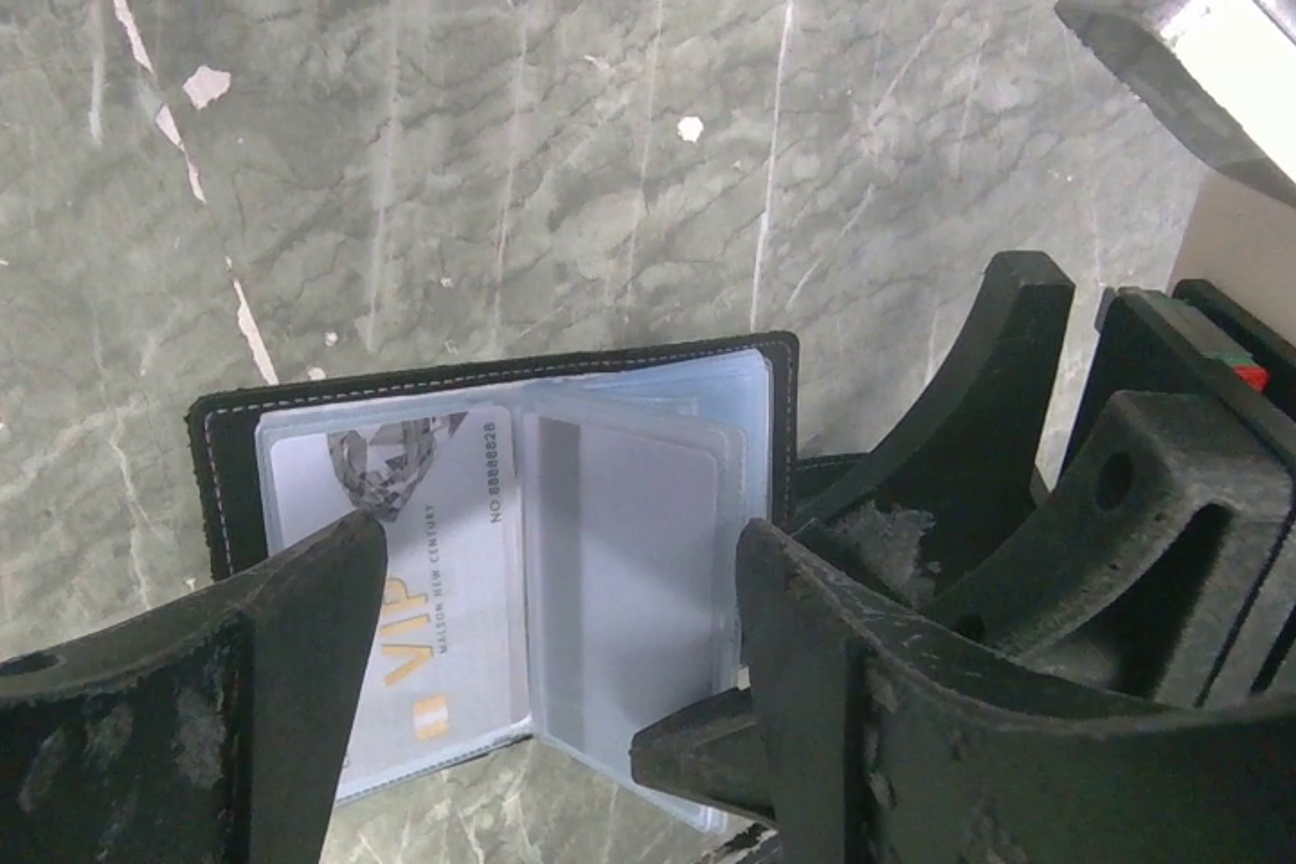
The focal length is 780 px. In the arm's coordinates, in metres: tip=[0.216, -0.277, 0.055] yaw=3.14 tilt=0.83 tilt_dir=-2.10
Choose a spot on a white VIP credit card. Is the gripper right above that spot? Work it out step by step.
White VIP credit card: at (420, 468)
Going straight down, the gripper lands at: (485, 482)
Offset right in the picture: about -0.015 m
Offset up in the picture: about 0.005 m
Picture right, in the arm's axes = (cos(yaw), sin(yaw)) = (cos(3.14), sin(3.14)) = (-1.000, 0.002)
Picture up, in the arm's axes = (-sin(yaw), cos(yaw)) = (-0.002, -1.000)
Move = offset right * picture right + offset up * picture up = -0.015 * (-1.000, 0.002) + 0.005 * (-0.002, -1.000) = (0.015, -0.005) m
Goal = tip + move = (0.216, -0.277) + (0.015, -0.005) = (0.231, -0.282) m
Distance to move = sqrt(0.015^2 + (-0.005)^2) = 0.016 m
Lined up (within 0.02 m)? 0.016 < 0.02, so yes
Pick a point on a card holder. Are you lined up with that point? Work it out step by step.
Card holder: at (562, 477)
Going straight down, the gripper lands at: (485, 482)
Offset right in the picture: about 0.015 m
Offset up in the picture: about 0.002 m
Picture right, in the arm's axes = (cos(yaw), sin(yaw)) = (cos(3.14), sin(3.14)) = (-1.000, 0.002)
Picture up, in the arm's axes = (-sin(yaw), cos(yaw)) = (-0.002, -1.000)
Move = offset right * picture right + offset up * picture up = 0.015 * (-1.000, 0.002) + 0.002 * (-0.002, -1.000) = (-0.015, -0.002) m
Goal = tip + move = (0.216, -0.277) + (-0.015, -0.002) = (0.201, -0.279) m
Distance to move = sqrt((-0.015)^2 + (-0.002)^2) = 0.015 m
Lined up (within 0.02 m)? 0.015 < 0.02, so yes
